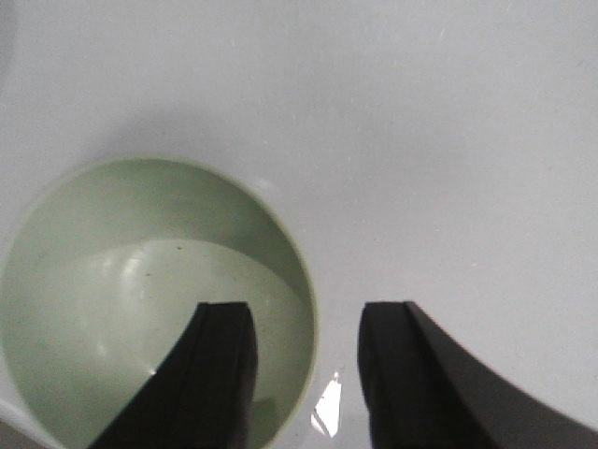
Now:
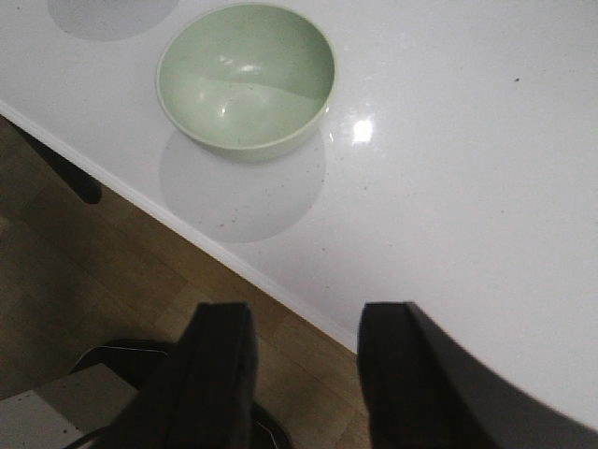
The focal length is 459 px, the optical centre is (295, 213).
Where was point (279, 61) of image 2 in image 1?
[214, 222]
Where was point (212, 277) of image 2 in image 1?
hidden
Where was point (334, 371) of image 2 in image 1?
hidden
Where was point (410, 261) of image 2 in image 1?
out of view
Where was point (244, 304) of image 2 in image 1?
on the gripper
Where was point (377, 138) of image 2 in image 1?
hidden
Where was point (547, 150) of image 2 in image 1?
out of view
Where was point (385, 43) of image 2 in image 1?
[400, 122]
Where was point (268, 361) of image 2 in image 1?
hidden
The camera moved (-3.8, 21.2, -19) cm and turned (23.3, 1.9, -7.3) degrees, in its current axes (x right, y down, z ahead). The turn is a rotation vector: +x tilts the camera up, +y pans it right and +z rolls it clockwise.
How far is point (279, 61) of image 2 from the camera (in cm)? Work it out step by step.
Same point in image 1: (214, 222)
Lens distortion: small
Without the rotation = (214, 222) rotated by (-23.3, -1.9, 7.3) degrees = (176, 408)
Parallax in y = 408 - 61 = 347 px
Pixels from centre = 408 - 213 = 195 px
Depth = (focal length × move down - pixels from centre × move ahead) / parallax = (459 × 21.2 - 195 × (-19)) / 347 = (9730.8 - (-3705)) / 347 = 13435.8 / 347 = 38.7 cm
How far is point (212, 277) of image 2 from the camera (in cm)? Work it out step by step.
Same point in image 1: hidden, so can't triangulate
Depth ≈ 112.3 cm
